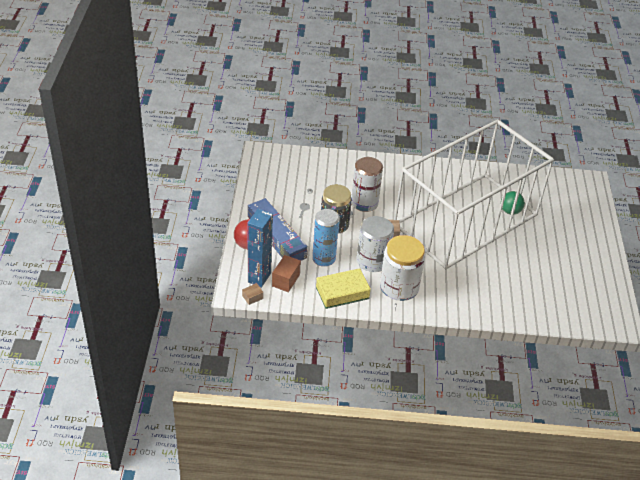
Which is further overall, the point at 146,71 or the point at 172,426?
the point at 146,71

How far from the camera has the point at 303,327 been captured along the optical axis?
2.87m

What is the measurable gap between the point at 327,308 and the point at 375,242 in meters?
0.17

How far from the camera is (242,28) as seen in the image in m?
4.00

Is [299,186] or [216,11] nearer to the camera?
[299,186]

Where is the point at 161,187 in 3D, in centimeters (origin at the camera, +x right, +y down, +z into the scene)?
(-54.8, -18.2, 327.4)

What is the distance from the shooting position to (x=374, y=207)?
2.24m

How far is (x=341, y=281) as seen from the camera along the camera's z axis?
80.14 inches

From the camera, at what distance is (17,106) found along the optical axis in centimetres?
354.9

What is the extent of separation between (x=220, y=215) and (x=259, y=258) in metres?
1.22

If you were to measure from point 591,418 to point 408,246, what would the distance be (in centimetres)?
103.2

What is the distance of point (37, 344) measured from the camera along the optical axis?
276.6 centimetres

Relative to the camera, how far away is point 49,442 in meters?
2.54

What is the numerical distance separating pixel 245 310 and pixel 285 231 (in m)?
0.22

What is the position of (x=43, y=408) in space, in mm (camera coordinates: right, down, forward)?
(-763, 465, 2612)

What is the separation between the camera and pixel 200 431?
171.0cm

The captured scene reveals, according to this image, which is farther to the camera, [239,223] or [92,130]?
[239,223]
